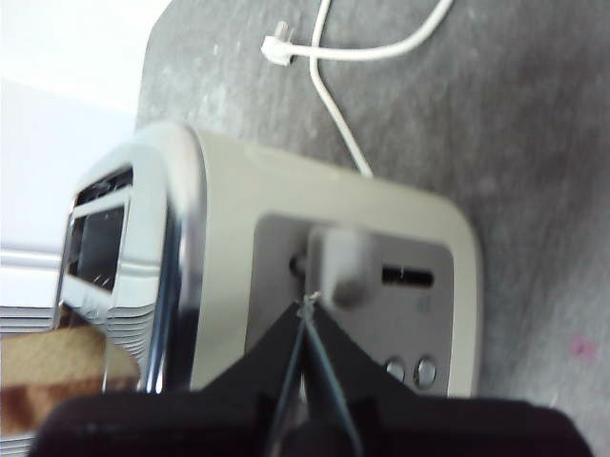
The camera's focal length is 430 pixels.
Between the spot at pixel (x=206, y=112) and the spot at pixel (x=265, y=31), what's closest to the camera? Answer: the spot at pixel (x=265, y=31)
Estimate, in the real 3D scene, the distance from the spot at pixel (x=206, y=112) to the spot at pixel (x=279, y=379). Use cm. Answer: 62.9cm
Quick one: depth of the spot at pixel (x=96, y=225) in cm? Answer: 24.7cm
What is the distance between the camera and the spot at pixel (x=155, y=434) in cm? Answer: 5.3cm
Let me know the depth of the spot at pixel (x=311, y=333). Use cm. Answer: 10.8cm
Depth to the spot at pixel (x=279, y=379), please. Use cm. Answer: 8.4cm
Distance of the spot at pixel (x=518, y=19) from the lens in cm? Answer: 25.3cm
